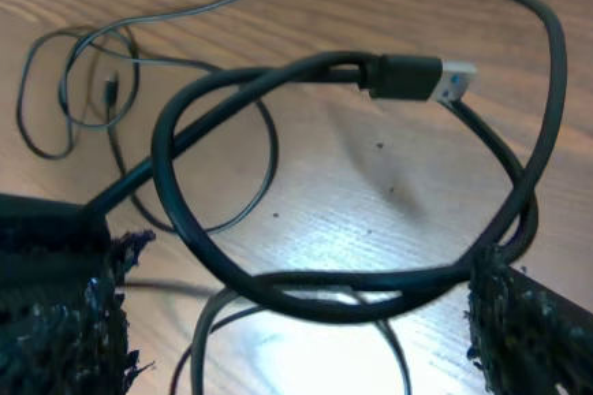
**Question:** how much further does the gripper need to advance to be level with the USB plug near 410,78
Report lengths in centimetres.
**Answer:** 5.2 centimetres or so.

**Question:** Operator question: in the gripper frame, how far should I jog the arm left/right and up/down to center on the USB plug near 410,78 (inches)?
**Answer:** Go 1.5 inches right and 1.5 inches up.

